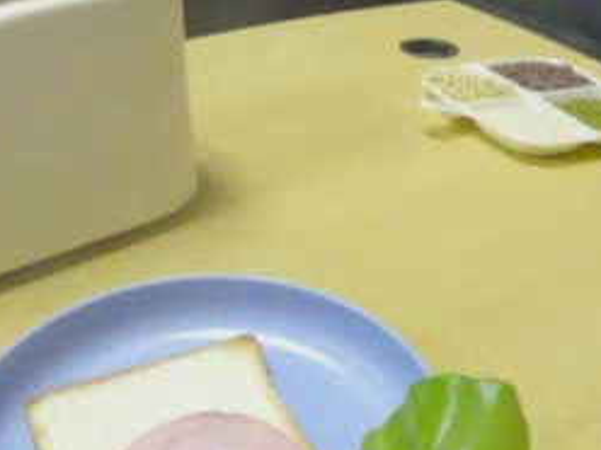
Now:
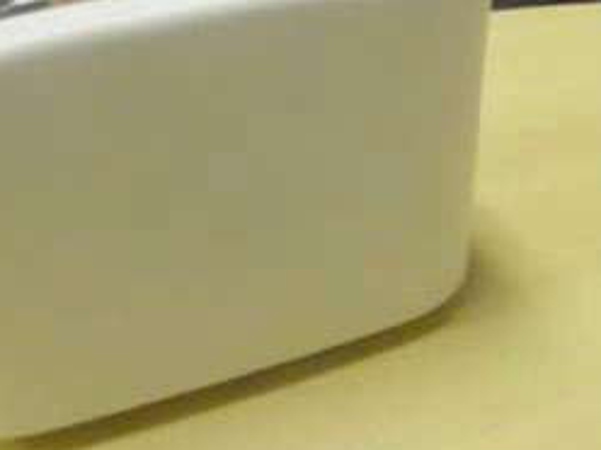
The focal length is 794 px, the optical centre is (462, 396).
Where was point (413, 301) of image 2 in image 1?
[156, 205]
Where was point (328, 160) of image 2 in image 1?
[80, 105]
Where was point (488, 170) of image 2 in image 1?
[220, 123]
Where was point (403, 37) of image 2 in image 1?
[124, 28]
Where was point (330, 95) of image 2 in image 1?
[77, 63]
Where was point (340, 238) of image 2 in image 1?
[95, 158]
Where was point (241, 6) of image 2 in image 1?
[22, 14]
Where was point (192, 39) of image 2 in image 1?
out of view
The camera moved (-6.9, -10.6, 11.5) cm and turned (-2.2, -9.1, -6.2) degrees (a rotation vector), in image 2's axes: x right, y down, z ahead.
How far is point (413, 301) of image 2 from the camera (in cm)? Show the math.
Match in image 1: (156, 205)
Lens distortion: too large to triangulate
Estimated depth ≈ 30.0 cm
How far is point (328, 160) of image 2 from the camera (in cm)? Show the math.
Match in image 1: (80, 105)
Lens distortion: too large to triangulate
Estimated depth ≈ 22.2 cm
